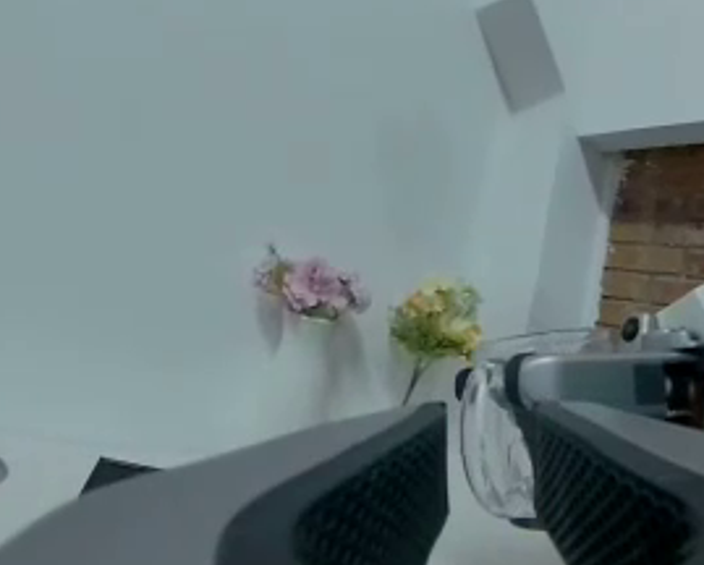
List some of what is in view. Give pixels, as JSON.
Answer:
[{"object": "cup", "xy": [498, 448]}]

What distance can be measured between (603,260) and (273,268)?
2.086 ft

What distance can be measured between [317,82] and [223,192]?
21.3 cm

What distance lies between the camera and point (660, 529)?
0.178 ft

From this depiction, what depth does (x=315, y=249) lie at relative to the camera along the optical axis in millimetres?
606

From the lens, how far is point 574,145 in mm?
637

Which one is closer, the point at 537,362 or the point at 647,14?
the point at 537,362

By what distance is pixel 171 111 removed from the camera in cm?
49.5

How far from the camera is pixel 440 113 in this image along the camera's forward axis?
0.67 m

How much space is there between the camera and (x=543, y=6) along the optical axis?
55.3 centimetres

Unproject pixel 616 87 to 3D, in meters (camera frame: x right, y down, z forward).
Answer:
(0.473, -0.366, 0.560)

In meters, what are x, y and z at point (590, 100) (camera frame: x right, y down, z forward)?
(0.443, -0.355, 0.611)

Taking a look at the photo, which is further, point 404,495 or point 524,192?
point 524,192

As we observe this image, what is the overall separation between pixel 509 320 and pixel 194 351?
19.47 inches

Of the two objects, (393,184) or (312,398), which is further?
(393,184)

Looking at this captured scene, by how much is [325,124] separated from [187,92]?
199 mm

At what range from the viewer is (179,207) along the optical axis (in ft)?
1.71

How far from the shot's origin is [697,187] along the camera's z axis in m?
0.53
